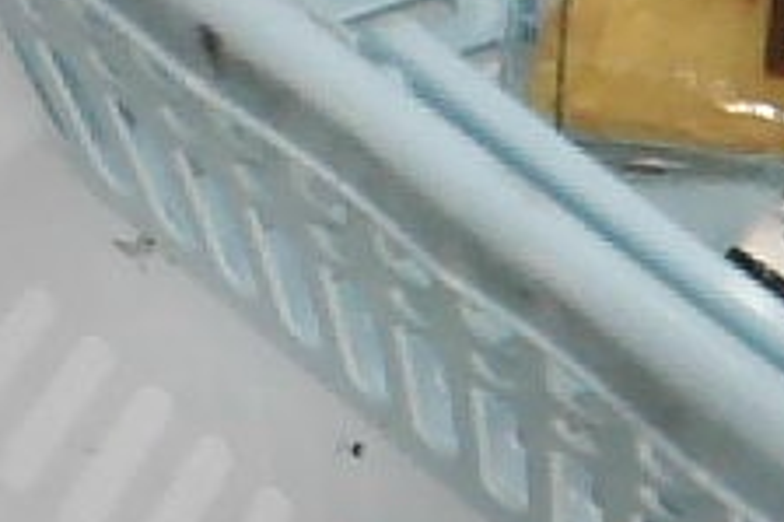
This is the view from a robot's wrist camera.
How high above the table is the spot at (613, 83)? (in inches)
1.7 inches
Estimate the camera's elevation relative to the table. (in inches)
14.1 inches
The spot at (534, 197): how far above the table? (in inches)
7.3 inches
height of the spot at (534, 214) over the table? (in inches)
7.3 inches
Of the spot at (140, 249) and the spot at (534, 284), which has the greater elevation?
The spot at (534, 284)
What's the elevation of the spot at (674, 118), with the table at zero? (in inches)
1.6 inches
